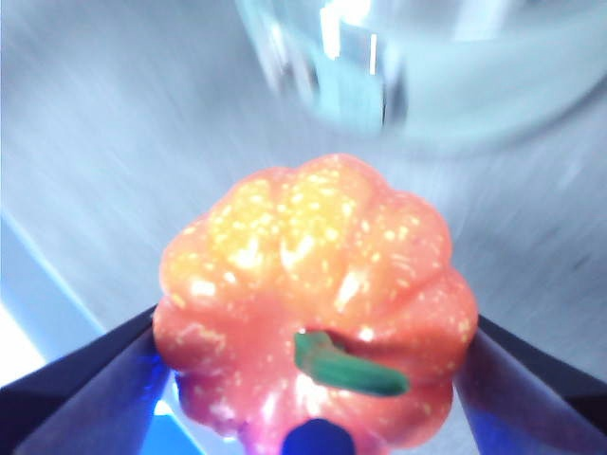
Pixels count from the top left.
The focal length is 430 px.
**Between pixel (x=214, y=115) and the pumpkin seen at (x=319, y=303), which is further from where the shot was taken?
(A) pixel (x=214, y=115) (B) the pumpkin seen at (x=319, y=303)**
(A)

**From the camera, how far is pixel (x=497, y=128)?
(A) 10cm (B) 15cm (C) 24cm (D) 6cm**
(C)

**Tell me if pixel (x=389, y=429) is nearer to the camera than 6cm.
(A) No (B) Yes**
(A)

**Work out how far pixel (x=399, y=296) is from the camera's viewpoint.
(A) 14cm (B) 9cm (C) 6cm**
(B)

